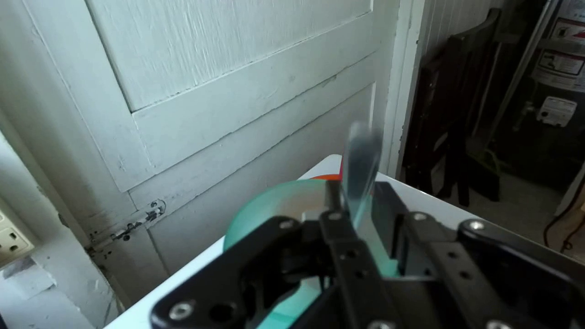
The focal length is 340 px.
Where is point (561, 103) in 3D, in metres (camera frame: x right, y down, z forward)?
(1.142, -0.269, 1.440)

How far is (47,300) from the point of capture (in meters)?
0.412

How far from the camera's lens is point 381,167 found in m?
1.152

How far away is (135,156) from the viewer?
1.525 feet

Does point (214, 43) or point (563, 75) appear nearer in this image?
point (214, 43)

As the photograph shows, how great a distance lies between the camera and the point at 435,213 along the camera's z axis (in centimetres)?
35.2

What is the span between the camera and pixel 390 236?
0.139 meters

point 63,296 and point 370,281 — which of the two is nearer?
point 370,281

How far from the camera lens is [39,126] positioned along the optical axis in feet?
1.205

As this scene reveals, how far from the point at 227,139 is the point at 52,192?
27.3 cm

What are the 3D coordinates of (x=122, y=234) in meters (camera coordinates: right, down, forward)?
(-0.254, 0.101, 0.495)

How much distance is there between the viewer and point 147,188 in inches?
19.77

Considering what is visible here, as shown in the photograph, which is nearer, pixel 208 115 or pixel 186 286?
pixel 186 286

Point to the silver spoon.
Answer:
(360,157)

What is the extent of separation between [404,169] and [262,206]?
3.634ft

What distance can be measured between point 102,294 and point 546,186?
1.889 metres

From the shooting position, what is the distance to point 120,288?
1.721ft

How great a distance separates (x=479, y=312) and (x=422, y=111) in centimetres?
105.6
